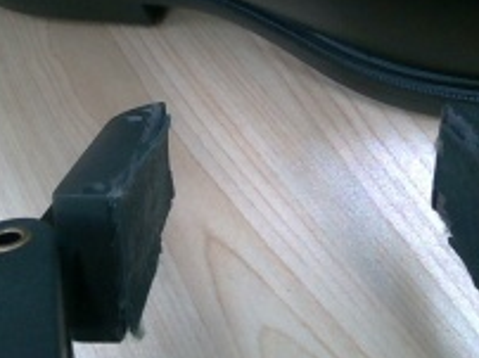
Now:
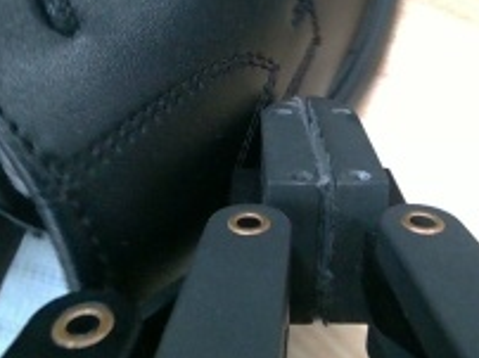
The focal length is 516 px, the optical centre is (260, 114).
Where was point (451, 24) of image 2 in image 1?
out of view
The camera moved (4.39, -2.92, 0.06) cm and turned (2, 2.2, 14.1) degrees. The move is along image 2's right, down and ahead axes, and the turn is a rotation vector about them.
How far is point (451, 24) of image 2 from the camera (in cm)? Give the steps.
Match in image 1: out of view, so can't triangulate
Depth ≈ 16.5 cm
